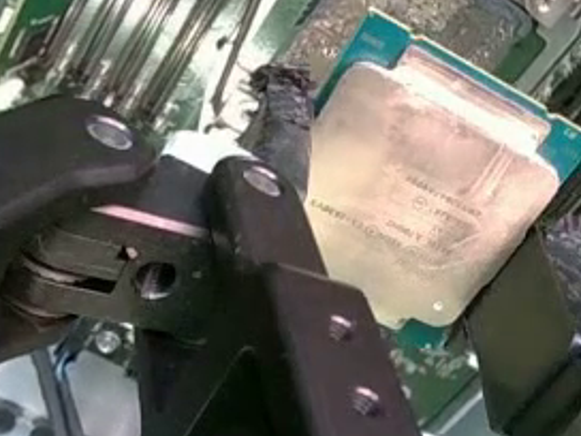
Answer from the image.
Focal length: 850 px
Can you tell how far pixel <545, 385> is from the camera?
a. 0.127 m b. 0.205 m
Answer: a.
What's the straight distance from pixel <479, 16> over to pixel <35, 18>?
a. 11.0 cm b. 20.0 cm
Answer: a.
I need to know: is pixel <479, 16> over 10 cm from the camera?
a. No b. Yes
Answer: b.
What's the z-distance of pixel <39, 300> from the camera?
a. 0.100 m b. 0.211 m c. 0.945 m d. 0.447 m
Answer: a.
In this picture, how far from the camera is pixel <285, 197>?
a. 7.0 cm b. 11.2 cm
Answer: b.
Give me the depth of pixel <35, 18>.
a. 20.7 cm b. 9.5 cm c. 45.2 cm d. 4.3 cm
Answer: a.
